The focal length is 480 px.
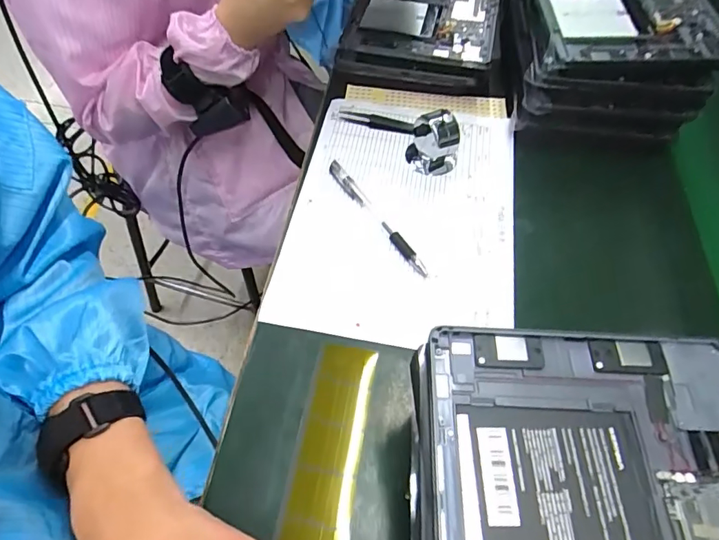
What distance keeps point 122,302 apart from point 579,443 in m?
0.317

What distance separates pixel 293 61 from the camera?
77.2 centimetres

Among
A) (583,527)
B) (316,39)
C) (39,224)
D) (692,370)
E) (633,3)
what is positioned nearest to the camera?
(583,527)

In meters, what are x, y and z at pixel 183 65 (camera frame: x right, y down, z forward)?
(-0.184, -0.213, 0.499)

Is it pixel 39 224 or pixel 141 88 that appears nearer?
pixel 39 224

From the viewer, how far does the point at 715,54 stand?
44.2 cm

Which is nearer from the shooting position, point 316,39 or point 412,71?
point 412,71

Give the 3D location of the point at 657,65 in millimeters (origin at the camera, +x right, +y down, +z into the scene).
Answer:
(275, -189, 441)

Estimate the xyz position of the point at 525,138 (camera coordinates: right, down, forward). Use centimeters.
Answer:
(17.3, -13.6, 49.6)

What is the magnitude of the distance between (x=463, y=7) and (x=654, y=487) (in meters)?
0.545

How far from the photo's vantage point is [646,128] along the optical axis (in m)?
0.472

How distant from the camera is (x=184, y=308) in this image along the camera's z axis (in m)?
1.197

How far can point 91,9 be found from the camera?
0.477 meters

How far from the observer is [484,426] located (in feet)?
0.791

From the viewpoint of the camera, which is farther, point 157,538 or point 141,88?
point 141,88

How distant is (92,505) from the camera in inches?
10.77

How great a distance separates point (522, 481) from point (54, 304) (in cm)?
30.4

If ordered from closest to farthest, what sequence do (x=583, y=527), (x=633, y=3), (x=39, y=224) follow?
(x=583, y=527), (x=39, y=224), (x=633, y=3)

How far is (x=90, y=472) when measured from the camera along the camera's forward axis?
283 mm

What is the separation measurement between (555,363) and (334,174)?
299 mm

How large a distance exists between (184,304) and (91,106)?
742 mm

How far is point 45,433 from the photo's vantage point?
29.6cm

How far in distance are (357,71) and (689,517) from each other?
1.645ft
